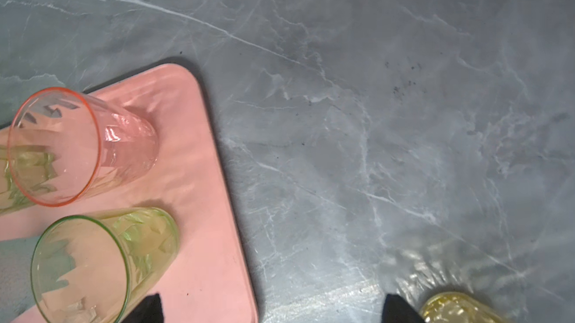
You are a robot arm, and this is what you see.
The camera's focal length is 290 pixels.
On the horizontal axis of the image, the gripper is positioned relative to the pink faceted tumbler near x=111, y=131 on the right.
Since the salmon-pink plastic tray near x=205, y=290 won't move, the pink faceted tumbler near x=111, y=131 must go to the right in the image to meet it.
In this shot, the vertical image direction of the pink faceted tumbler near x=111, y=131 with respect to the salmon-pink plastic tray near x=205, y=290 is up.
